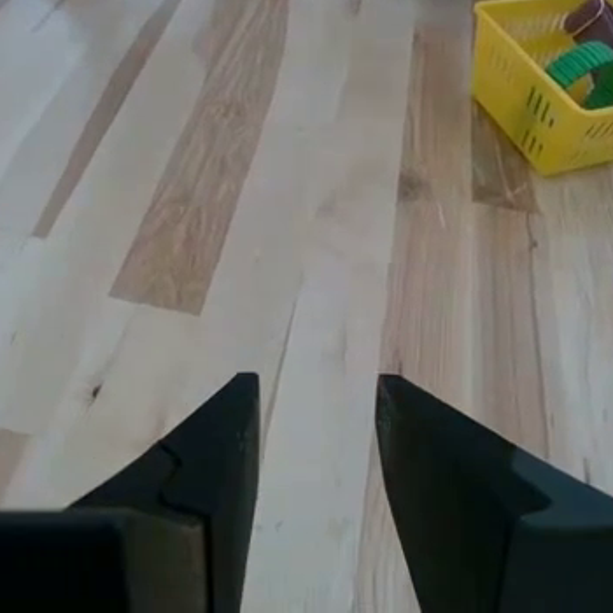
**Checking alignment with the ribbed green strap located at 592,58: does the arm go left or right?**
For the ribbed green strap located at 592,58, it's right.

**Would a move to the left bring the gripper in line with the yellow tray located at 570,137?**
Nope

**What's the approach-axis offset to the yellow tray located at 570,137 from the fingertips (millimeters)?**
228mm in the pointing direction.

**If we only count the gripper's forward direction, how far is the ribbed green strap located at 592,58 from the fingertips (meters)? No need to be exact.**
I'd say 0.24m.

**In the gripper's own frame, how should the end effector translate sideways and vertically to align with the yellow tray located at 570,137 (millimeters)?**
The in-plane displacement from the gripper axis to the yellow tray located at 570,137 amounts to 157mm right and 30mm up.

